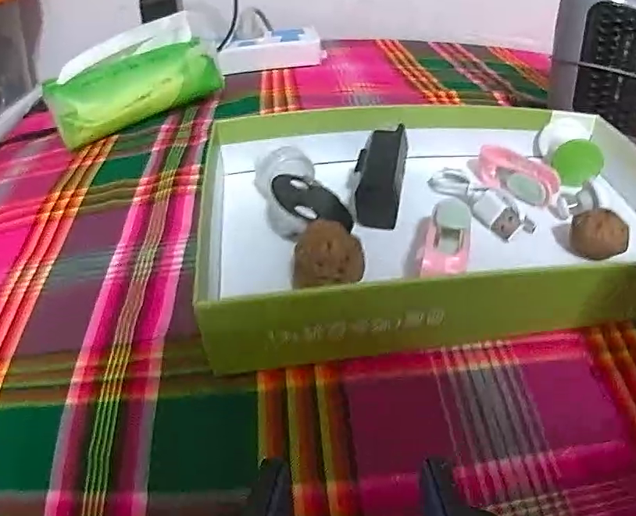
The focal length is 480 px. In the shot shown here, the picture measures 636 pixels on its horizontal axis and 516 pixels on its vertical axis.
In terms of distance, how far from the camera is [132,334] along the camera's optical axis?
0.603 feet

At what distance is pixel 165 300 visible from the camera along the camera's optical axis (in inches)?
7.77

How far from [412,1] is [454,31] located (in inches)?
2.65

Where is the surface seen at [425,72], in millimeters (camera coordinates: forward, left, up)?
(435, -99, 183)

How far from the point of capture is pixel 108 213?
0.256 meters

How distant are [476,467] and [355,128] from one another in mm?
193

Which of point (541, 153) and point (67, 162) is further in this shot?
point (67, 162)

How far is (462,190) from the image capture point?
0.796ft

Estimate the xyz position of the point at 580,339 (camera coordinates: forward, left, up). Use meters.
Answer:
(0.172, -0.106, -0.030)

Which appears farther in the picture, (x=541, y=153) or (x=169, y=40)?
(x=169, y=40)

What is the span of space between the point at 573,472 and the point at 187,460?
0.416 feet

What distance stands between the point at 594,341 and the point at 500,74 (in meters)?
0.365

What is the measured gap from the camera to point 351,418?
0.150m

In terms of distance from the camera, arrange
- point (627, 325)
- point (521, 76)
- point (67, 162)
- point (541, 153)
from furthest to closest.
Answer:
1. point (521, 76)
2. point (67, 162)
3. point (541, 153)
4. point (627, 325)

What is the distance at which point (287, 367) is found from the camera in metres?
0.166

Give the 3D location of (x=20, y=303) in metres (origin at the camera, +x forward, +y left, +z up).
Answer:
(0.204, 0.146, -0.015)

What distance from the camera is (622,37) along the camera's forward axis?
26.1 cm

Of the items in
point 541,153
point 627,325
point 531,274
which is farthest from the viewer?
point 541,153

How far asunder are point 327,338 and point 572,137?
0.704 ft

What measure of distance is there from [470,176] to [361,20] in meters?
0.390

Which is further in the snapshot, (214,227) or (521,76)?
(521,76)

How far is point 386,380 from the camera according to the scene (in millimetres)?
161

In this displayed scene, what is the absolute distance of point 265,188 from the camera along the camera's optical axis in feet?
0.771
